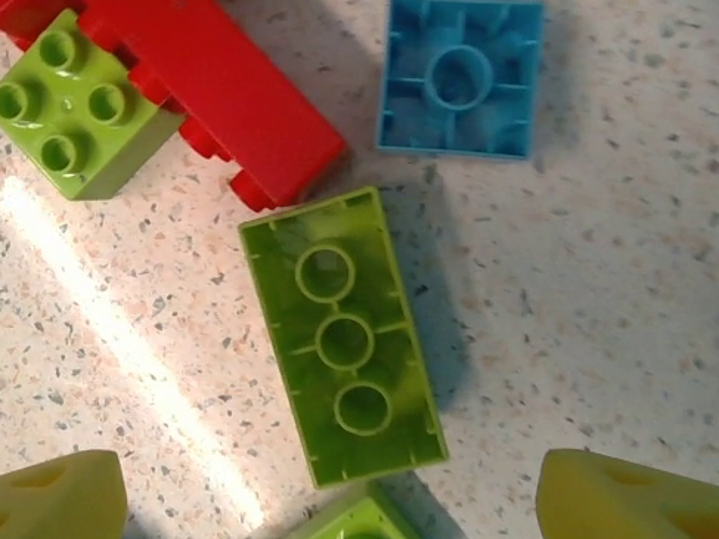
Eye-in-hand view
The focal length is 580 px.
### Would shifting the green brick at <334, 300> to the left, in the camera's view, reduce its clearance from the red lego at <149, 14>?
yes

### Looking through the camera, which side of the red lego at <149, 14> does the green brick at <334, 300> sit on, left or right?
right

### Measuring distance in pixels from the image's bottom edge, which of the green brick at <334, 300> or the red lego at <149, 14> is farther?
the red lego

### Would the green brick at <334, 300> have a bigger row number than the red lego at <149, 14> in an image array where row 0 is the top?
yes

